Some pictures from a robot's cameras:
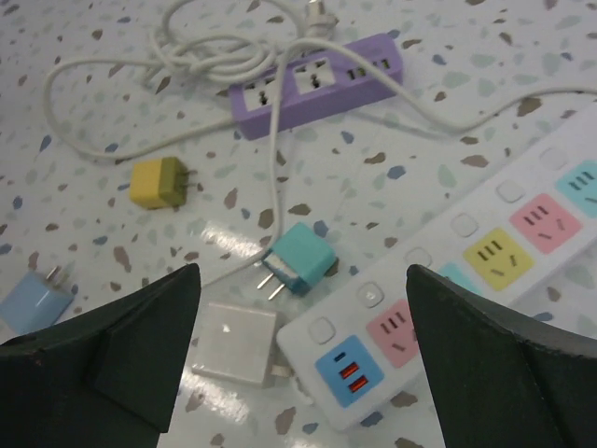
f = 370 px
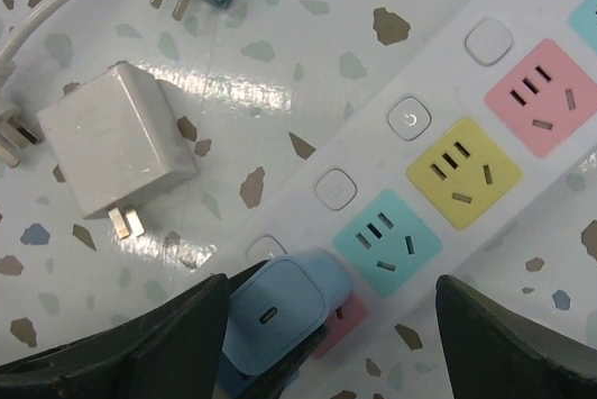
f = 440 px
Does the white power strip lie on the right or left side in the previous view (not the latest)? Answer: right
